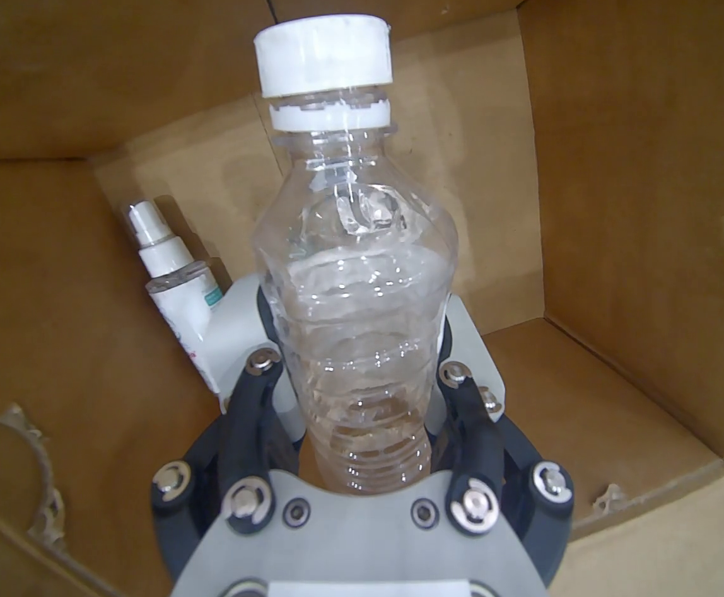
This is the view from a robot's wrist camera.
- State how much farther from the camera the spot at pixel (544, 62) is than the spot at pixel (342, 275). Answer in mm.
- Approx. 105 millimeters.
- Which one is closer up, the spot at pixel (616, 447) or the spot at pixel (129, 270)?
- The spot at pixel (616, 447).
- Can you tell how far the spot at pixel (564, 246) is from the camera? Answer in mm.
- Approx. 230 millimeters.
